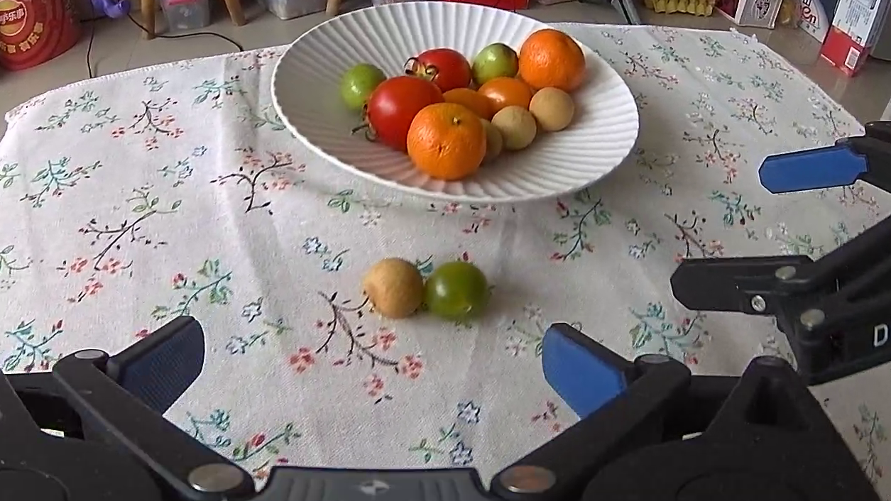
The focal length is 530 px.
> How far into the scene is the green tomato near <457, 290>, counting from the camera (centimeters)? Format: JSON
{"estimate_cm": 21.1}
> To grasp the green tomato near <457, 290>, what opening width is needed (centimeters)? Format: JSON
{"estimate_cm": 2.7}
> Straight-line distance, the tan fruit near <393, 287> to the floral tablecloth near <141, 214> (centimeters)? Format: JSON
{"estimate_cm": 14.5}
